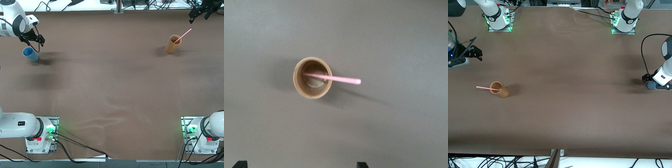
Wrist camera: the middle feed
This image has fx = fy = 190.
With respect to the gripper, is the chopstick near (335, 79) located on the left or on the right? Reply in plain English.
Compared with the jaws, the chopstick near (335, 79) is off to the right.

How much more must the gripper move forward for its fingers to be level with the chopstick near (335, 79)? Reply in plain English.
In the gripper's forward direction, the gap from the tips to the chopstick near (335, 79) measures 0.190 meters.

